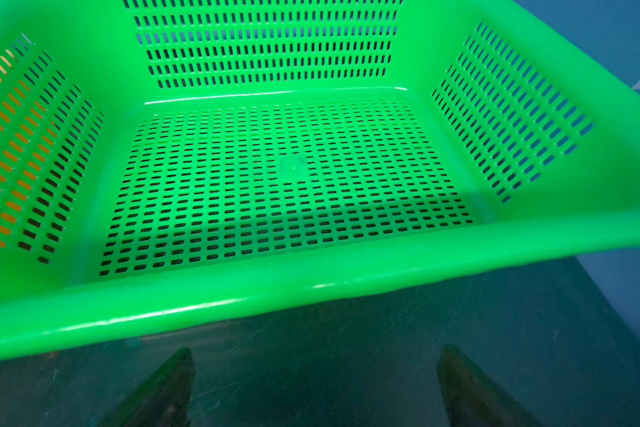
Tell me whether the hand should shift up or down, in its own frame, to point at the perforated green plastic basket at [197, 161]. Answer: up
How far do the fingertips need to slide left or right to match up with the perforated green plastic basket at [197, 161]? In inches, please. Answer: left by 4.0 in
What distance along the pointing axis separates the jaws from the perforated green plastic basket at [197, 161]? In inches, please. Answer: roughly 6.6 in
